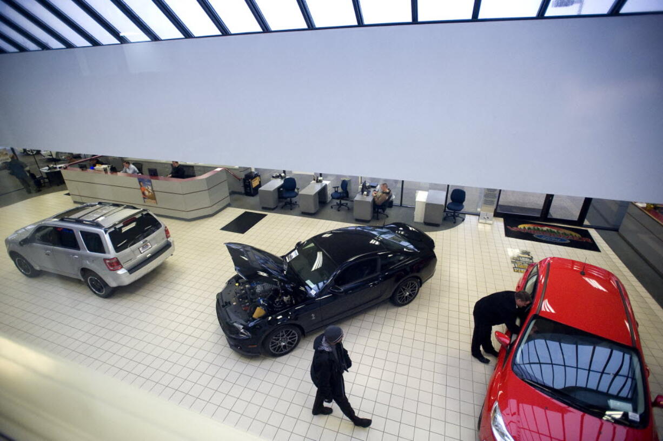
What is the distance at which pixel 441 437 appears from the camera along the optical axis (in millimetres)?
3246

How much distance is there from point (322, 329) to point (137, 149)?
3.74 m

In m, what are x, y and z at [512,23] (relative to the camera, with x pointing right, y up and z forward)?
(0.50, 0.55, 0.85)

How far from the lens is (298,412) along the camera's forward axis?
352cm

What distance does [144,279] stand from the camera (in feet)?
19.4

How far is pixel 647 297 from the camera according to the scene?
17.4ft

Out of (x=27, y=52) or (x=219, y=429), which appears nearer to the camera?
(x=219, y=429)

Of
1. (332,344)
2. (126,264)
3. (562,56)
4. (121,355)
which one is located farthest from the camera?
(126,264)

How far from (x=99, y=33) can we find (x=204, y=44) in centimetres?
48

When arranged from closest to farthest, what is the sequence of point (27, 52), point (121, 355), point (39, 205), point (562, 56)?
point (562, 56), point (27, 52), point (121, 355), point (39, 205)

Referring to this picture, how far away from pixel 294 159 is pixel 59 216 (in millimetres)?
6266

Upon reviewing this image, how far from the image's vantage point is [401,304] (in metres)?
5.06

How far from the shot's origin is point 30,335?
4465 mm

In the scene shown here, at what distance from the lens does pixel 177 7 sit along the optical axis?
1123 millimetres

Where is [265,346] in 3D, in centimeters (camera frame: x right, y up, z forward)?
(-88, -167, 407)

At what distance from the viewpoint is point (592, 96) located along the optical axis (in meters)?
0.84

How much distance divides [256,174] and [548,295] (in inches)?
336

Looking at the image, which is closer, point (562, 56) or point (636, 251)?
point (562, 56)

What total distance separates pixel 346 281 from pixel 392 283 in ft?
2.58

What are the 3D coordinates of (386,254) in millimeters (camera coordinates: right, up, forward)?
(861, -521, 4777)

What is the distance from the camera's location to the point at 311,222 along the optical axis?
8.22 metres

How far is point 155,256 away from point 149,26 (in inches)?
211

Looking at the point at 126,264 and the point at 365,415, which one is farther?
the point at 126,264
